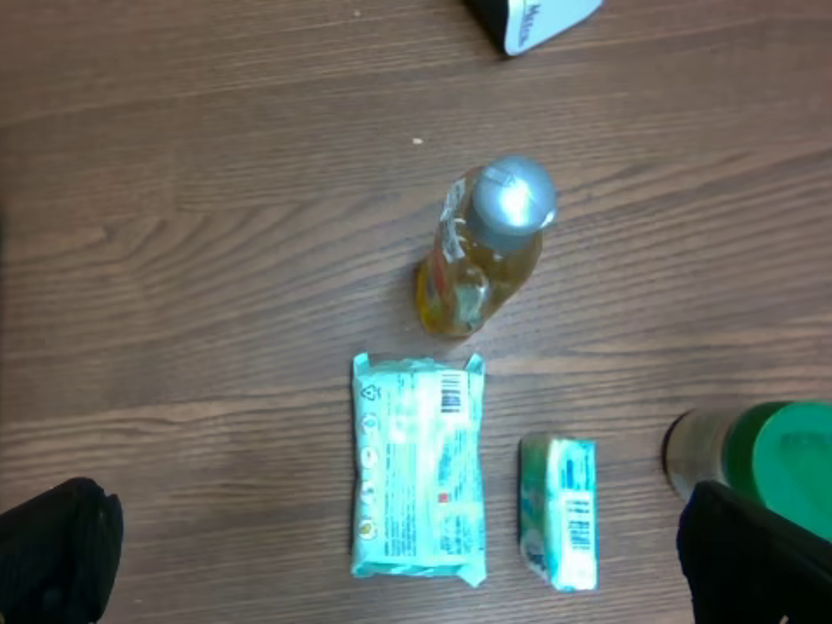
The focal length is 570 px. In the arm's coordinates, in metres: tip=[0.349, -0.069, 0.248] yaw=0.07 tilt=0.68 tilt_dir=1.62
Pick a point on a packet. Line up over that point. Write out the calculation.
Packet: pixel (418, 397)
Going straight down, the gripper lands at: (368, 465)
Offset right in the picture ≈ 0.028 m
Offset up in the picture ≈ 0.038 m
Picture right, in the arm's axes = (cos(yaw), sin(yaw)) = (cos(0.07), sin(0.07)) = (0.998, 0.070)
Picture up, in the arm's axes = (-sin(yaw), cos(yaw)) = (-0.070, 0.998)
Move = offset right · picture right + offset up · picture up = 0.028 · (0.998, 0.070) + 0.038 · (-0.070, 0.998) = (0.025, 0.040) m
New position = tip + move = (0.349, -0.069) + (0.025, 0.040) = (0.374, -0.029) m
Distance to move = √(0.025² + 0.040²) = 0.047 m
Lined up before the move (within 0.02 m)? 0.047 ≥ 0.02, so no
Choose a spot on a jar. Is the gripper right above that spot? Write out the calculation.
Jar: pixel (791, 451)
Going straight down, the gripper lands at: (368, 465)
Offset right in the picture ≈ 0.201 m
Offset up in the picture ≈ 0.010 m
Picture right, in the arm's axes = (cos(yaw), sin(yaw)) = (cos(0.07), sin(0.07)) = (0.998, 0.070)
Picture up, in the arm's axes = (-sin(yaw), cos(yaw)) = (-0.070, 0.998)
Move = offset right · picture right + offset up · picture up = 0.201 · (0.998, 0.070) + 0.010 · (-0.070, 0.998) = (0.200, 0.024) m
New position = tip + move = (0.349, -0.069) + (0.200, 0.024) = (0.549, -0.045) m
Distance to move = √(0.200² + 0.024²) = 0.201 m
Lined up (within 0.02 m)? 0.201 ≥ 0.02, so no
